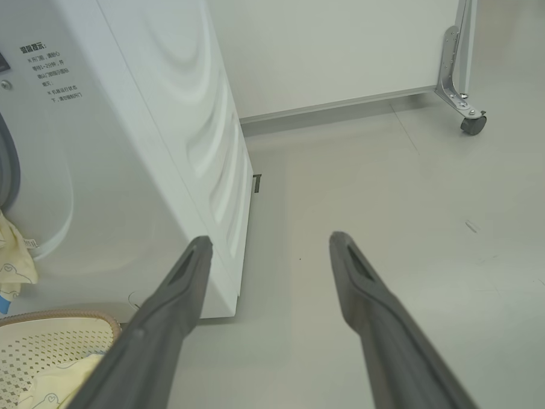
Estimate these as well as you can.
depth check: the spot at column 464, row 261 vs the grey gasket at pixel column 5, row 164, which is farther Comparing the grey gasket at pixel column 5, row 164 and the spot at column 464, row 261, the more distant object is the spot at column 464, row 261.
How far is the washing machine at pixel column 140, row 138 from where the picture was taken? The camera sees the washing machine at pixel column 140, row 138 at a depth of 28 cm.
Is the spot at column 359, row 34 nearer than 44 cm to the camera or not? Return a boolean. false
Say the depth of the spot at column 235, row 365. From the viewpoint of this photo, the spot at column 235, row 365 is 48 cm away.
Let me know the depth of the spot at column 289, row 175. In this image, the depth of the spot at column 289, row 175 is roughly 82 cm.
